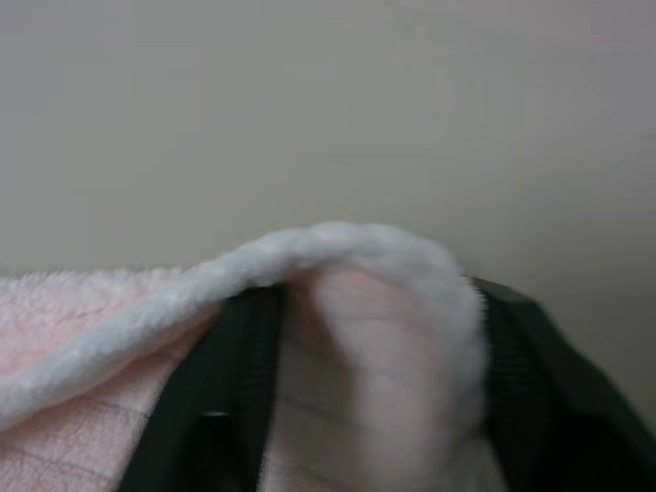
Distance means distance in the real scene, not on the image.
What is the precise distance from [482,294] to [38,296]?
0.311 ft

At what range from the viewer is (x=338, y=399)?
87 millimetres

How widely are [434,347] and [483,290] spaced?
1.4cm

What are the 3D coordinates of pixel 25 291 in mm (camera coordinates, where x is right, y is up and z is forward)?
(-68, -10, 91)

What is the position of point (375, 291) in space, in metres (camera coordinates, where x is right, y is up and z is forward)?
(0.010, -0.009, 0.080)

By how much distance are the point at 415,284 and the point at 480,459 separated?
0.036m

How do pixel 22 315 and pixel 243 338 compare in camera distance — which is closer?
pixel 243 338

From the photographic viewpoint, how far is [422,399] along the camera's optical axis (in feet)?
0.258

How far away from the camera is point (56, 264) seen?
9.6cm

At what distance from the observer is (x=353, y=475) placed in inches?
3.27

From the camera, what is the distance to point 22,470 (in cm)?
8.4

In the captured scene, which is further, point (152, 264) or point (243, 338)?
point (152, 264)

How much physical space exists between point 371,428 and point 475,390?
0.022 metres

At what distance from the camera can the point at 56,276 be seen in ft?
0.306

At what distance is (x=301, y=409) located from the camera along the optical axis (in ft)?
0.290

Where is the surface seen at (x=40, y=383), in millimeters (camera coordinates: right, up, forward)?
(-55, -27, 78)

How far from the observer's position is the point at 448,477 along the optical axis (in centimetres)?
7.8

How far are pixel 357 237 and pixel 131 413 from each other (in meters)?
0.059

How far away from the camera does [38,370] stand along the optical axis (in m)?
0.079

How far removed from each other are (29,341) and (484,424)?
9.5 cm
